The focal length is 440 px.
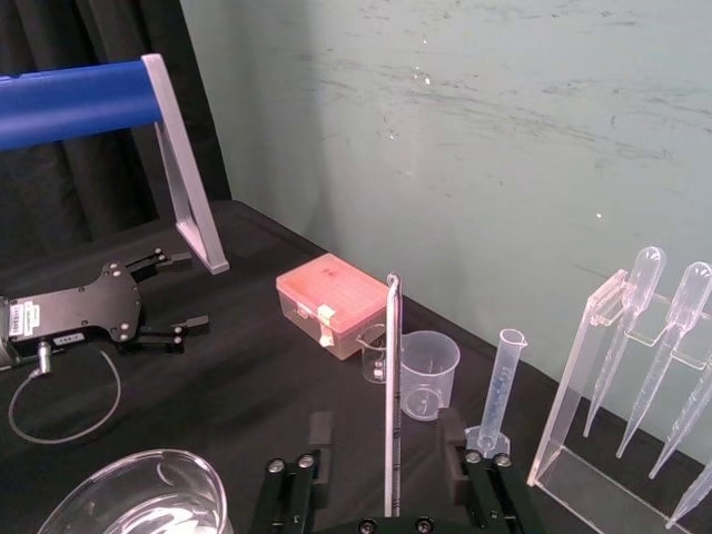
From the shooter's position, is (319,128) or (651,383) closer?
(651,383)

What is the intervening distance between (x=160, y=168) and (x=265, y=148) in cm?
39.8

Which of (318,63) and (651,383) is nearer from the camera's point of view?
(651,383)

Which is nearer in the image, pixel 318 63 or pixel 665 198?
pixel 665 198

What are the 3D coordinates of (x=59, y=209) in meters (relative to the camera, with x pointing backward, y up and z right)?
(-1.007, 0.150, -0.698)

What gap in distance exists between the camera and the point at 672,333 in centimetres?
23.7

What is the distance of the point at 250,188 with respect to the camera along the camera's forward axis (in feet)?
4.610

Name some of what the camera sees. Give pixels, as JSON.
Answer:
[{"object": "thermometer", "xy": [393, 388]}]

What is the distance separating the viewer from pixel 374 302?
0.473 m

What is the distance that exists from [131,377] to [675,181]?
0.663 m

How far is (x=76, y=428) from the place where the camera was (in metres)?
0.414

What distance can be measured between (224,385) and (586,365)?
1.111 feet

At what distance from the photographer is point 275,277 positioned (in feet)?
2.013

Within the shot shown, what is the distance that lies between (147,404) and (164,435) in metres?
0.048

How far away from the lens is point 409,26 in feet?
2.329

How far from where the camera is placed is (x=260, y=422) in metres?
0.414

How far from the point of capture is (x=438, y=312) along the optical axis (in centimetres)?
95.5

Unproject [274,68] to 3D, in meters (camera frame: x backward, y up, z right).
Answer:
(-1.038, 0.490, -0.205)
